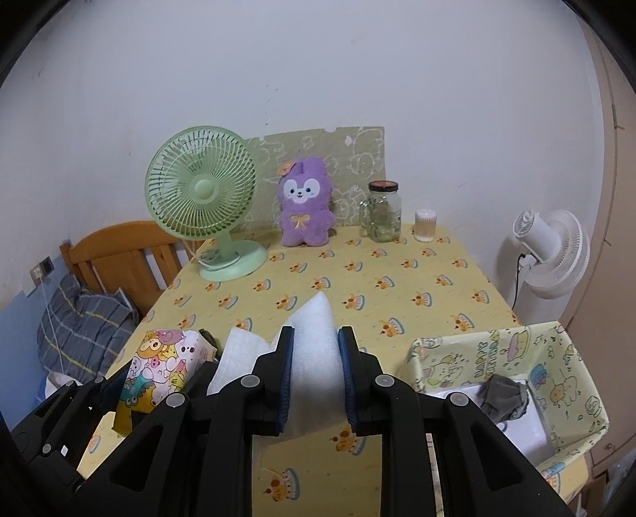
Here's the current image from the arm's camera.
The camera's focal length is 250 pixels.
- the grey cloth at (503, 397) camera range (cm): 16.9
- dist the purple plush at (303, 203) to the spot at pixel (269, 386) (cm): 52.6
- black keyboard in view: Nope
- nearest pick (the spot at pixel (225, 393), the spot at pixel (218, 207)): spot at pixel (225, 393)
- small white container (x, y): (425, 225)
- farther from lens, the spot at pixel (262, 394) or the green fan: green fan
